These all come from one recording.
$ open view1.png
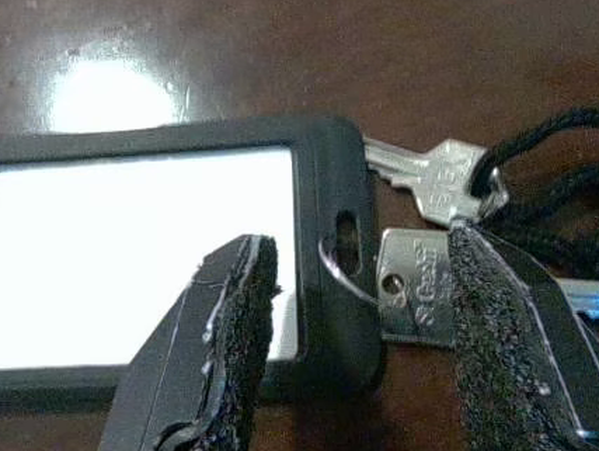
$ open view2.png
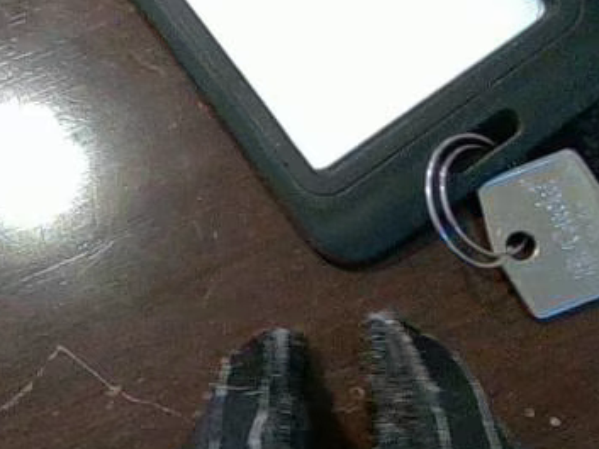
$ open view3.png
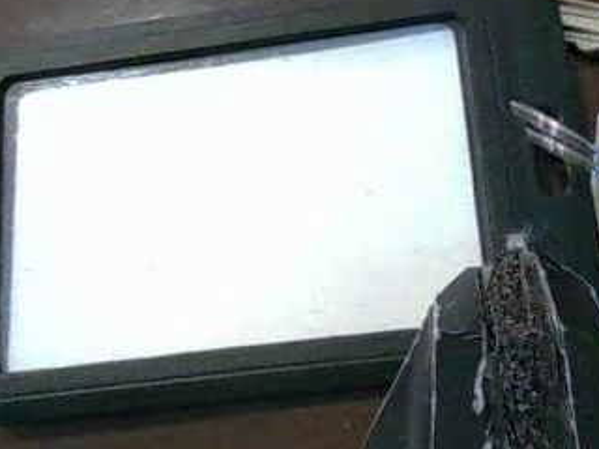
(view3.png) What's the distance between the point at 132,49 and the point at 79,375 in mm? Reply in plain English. Roughly 56 mm in a straight line.
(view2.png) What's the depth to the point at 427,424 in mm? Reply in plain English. It's roughly 78 mm from the lens.
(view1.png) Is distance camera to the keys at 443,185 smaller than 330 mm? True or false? True.
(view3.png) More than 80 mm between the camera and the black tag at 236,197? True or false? True.
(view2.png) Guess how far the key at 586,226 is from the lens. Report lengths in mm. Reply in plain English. About 111 mm from the camera.
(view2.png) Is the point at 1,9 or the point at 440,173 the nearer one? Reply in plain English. It looks like the point at 440,173 is nearer.
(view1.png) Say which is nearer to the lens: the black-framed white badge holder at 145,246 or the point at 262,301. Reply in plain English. The nearer one is the point at 262,301.
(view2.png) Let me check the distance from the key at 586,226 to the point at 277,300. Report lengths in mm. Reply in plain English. 51 mm or so.
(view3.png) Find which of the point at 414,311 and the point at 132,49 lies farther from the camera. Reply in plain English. The point at 132,49 is more distant.
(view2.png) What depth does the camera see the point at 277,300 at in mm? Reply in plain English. The camera is 115 mm from the point at 277,300.
